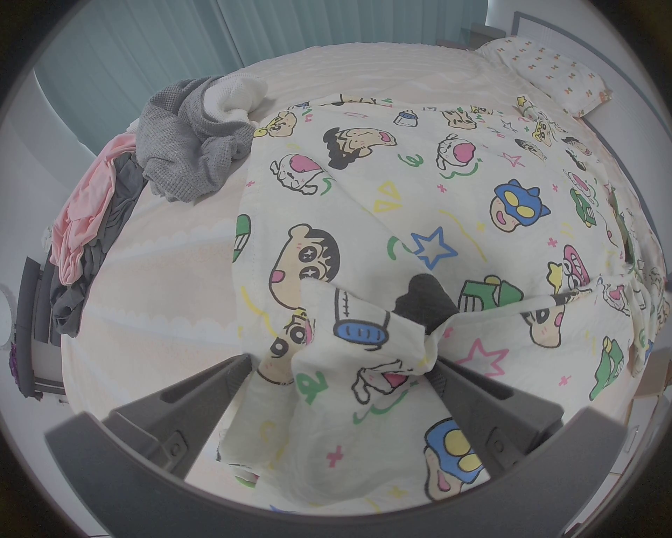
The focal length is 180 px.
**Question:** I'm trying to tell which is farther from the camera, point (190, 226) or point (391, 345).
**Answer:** point (190, 226)

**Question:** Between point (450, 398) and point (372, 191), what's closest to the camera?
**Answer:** point (450, 398)

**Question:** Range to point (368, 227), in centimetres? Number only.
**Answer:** 9.5

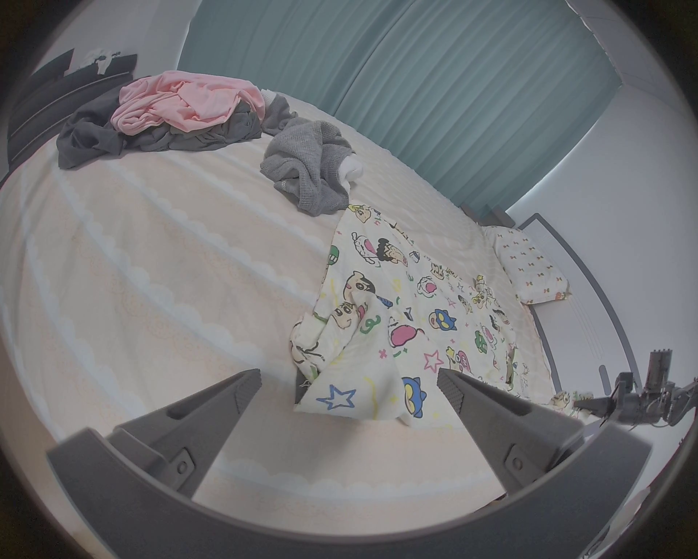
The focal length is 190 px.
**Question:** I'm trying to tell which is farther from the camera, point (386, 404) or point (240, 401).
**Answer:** point (386, 404)

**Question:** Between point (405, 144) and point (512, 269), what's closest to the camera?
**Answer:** point (512, 269)

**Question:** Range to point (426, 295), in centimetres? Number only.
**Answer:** 29.5

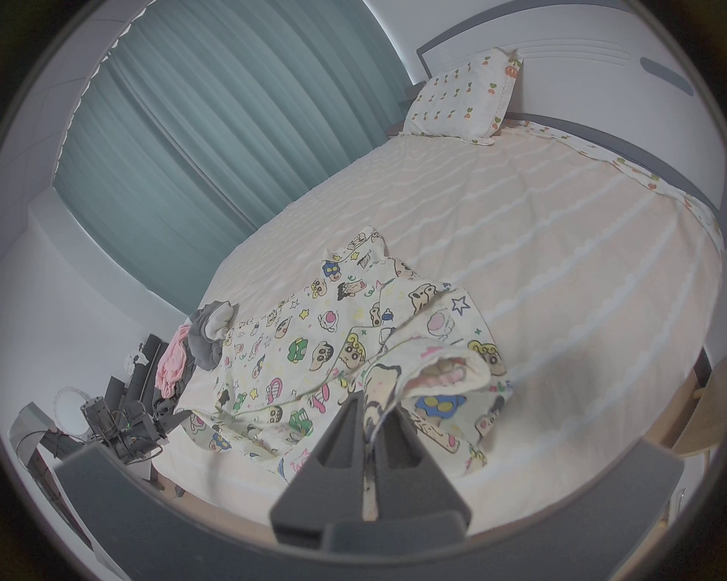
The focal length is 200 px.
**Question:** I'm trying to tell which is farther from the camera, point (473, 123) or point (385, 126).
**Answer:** point (385, 126)

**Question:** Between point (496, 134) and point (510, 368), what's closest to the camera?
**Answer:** point (510, 368)

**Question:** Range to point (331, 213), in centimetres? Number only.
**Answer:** 66.8

